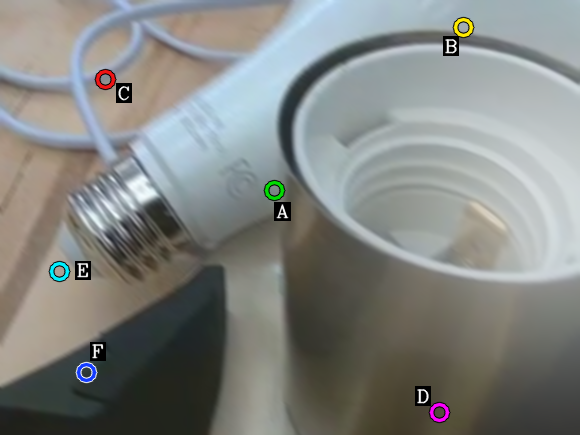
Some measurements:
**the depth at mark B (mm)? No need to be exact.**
112 mm

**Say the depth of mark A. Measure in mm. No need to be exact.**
119 mm

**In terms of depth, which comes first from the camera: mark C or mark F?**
mark F

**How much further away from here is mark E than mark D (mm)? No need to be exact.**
62 mm

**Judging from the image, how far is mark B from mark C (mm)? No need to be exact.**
136 mm

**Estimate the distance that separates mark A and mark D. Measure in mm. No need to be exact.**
59 mm

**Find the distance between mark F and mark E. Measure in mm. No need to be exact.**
82 mm

